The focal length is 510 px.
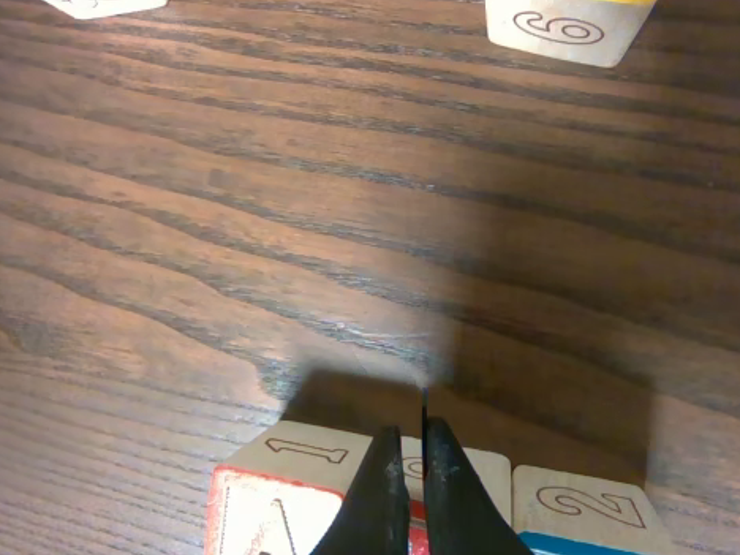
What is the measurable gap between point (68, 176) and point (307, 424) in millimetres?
97

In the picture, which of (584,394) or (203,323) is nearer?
(584,394)

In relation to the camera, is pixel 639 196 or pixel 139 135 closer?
pixel 639 196

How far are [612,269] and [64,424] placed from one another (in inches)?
6.09

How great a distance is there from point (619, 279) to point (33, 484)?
172 millimetres

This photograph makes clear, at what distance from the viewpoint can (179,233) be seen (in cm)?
14.0

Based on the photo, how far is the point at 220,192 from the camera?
13.6 cm

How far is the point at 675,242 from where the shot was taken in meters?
0.109

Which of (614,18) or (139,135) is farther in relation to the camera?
(139,135)

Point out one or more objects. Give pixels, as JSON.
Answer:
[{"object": "yellow-topped block", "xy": [570, 19]}]

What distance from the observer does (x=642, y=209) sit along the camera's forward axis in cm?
11.0

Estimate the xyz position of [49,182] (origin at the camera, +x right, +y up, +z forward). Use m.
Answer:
(-0.091, 0.027, 0.150)

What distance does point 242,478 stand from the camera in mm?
105

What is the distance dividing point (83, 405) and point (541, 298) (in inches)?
5.12

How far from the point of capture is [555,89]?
0.114m

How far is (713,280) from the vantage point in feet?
0.350

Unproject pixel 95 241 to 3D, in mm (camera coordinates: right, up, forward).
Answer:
(-76, 10, 147)

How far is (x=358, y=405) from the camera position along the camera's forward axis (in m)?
0.129
